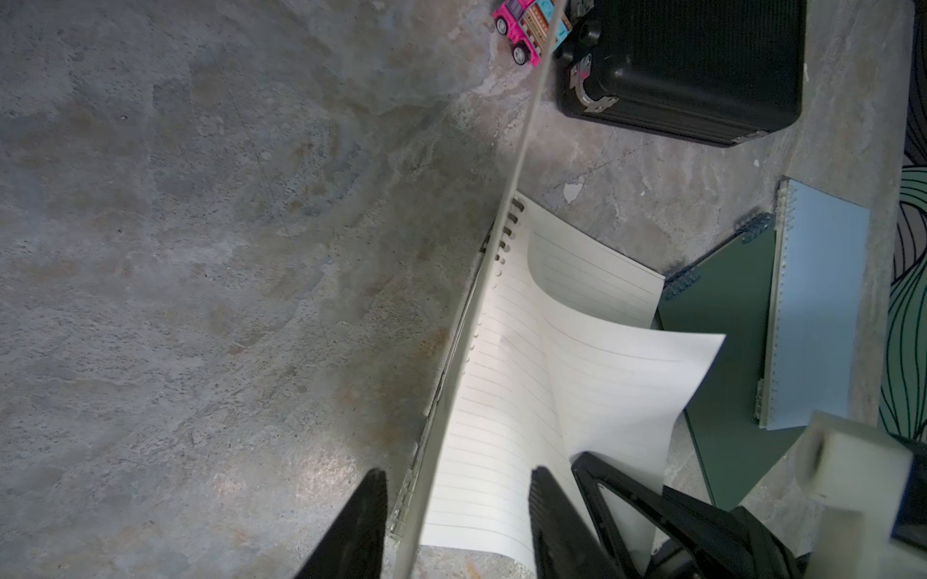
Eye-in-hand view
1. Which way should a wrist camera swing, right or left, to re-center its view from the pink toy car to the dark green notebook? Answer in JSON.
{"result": "right"}
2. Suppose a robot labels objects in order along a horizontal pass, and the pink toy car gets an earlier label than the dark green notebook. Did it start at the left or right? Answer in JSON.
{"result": "left"}
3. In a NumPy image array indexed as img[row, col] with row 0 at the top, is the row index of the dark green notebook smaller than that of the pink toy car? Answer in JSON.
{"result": "no"}
